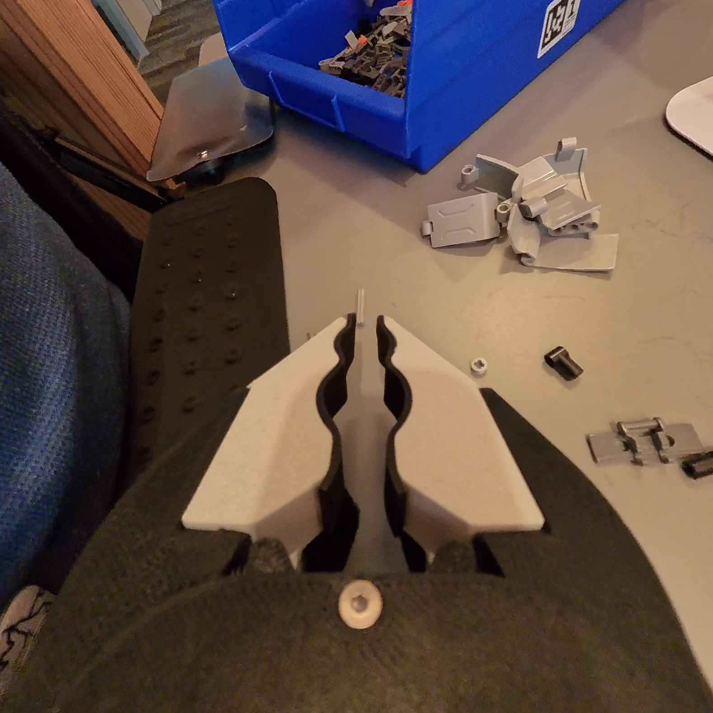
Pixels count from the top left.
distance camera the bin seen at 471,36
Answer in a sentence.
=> The distance from the camera to the bin seen at 471,36 is 19.3 cm.
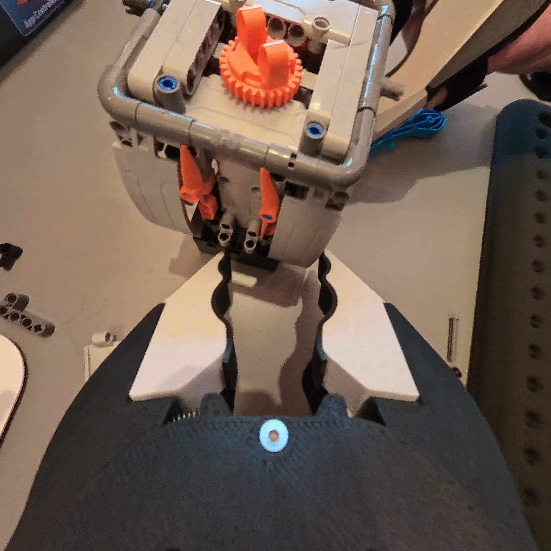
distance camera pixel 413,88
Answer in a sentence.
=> The distance from the camera to pixel 413,88 is 12.1 cm.
